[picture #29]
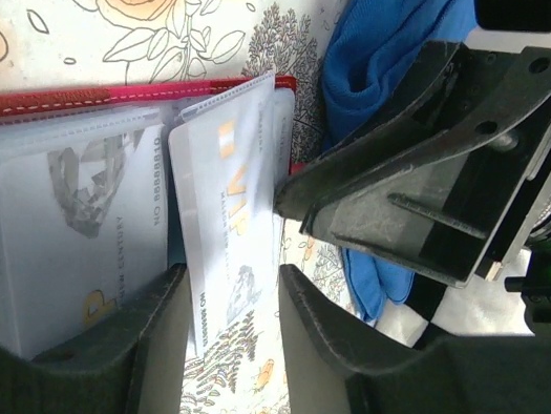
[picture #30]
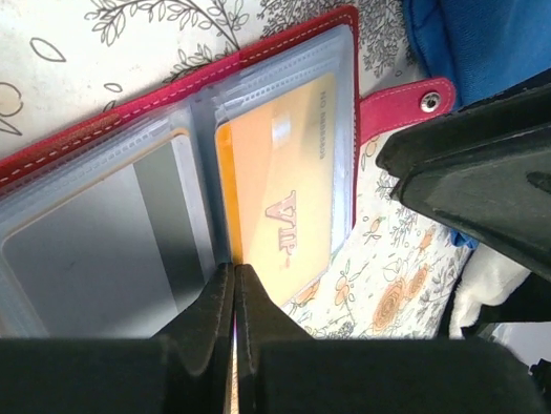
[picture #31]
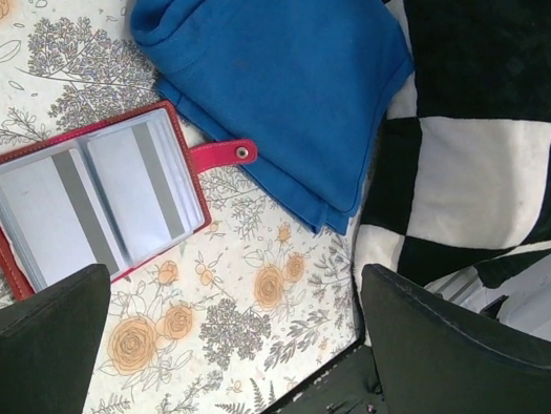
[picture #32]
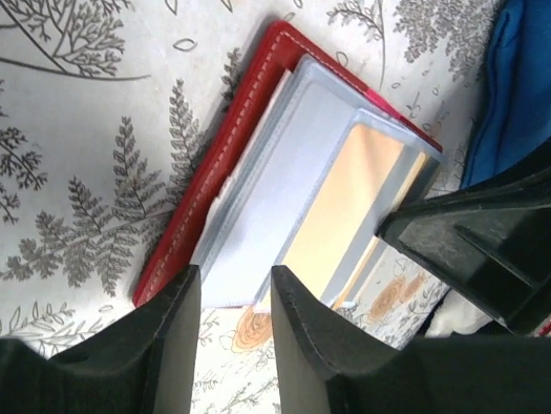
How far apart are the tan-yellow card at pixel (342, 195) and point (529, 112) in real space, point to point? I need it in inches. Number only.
5.7
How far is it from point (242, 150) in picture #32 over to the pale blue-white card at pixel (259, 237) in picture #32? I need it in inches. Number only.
1.5
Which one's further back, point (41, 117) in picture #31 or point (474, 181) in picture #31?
point (474, 181) in picture #31
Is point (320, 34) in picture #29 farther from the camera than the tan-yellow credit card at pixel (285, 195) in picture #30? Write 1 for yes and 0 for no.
1
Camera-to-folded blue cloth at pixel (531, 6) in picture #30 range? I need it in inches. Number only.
8.5
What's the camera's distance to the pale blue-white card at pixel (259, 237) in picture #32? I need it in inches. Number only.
6.6
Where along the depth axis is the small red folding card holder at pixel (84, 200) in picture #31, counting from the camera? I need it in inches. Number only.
11.0
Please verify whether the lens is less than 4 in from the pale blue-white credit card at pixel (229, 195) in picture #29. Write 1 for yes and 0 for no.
0
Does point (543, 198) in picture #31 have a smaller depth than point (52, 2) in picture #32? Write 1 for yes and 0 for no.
0
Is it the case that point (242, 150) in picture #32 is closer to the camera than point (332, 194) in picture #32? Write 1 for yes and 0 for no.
1
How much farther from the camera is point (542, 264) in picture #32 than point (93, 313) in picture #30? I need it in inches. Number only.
4.3
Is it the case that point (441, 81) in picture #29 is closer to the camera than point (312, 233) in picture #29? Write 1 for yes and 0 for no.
0
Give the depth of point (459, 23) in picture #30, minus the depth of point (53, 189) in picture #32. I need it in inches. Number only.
3.4
